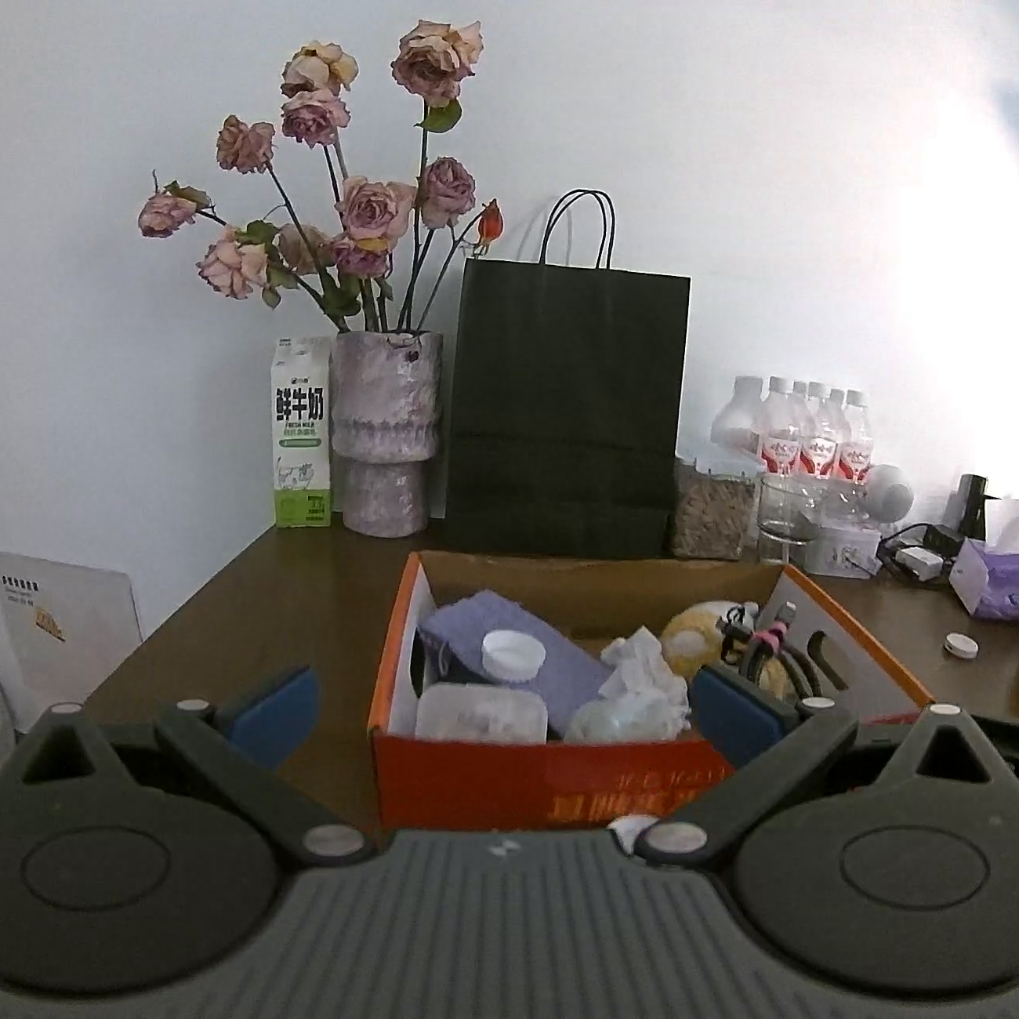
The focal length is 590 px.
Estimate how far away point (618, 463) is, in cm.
64.4
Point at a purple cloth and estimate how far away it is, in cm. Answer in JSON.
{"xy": [472, 622], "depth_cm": 41.0}
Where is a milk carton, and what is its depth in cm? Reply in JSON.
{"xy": [302, 431], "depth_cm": 66.9}
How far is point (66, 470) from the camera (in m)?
0.804
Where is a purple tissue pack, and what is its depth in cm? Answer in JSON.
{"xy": [1006, 584], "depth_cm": 52.1}
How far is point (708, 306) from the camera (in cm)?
68.9
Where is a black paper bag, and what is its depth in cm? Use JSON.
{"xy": [566, 408], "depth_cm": 63.2}
